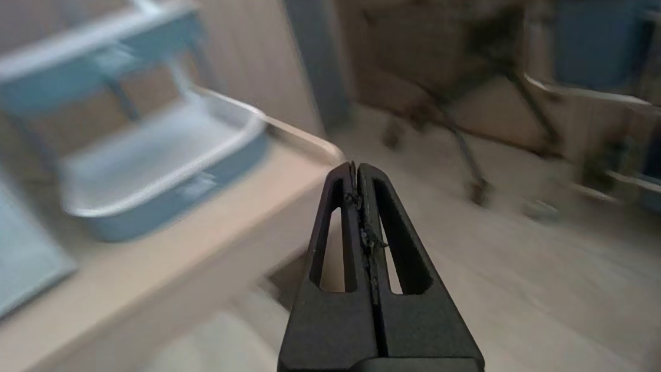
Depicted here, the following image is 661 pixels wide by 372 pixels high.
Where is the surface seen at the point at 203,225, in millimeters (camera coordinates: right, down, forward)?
(-183, 56, 543)

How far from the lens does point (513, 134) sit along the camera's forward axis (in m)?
1.98

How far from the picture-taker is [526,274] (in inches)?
56.35

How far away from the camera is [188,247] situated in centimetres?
51.2

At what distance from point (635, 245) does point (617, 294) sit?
0.856 feet

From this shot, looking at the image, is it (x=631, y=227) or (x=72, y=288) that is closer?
(x=72, y=288)

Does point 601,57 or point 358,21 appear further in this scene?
point 358,21

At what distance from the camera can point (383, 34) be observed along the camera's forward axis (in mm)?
1938

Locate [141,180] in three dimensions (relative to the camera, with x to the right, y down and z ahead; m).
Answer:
(-0.347, -0.010, 0.689)

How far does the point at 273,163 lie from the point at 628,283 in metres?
1.39

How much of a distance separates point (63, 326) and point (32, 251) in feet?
0.39

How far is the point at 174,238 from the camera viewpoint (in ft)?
1.76

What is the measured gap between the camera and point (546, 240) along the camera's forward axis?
5.024 feet

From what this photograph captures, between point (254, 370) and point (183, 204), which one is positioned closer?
point (183, 204)

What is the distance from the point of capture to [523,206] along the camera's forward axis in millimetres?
1687

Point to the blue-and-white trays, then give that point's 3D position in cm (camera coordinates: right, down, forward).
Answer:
(158, 160), at (-34.0, -5.0, 74.2)

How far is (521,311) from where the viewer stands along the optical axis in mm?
1318

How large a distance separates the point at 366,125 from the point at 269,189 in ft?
6.21
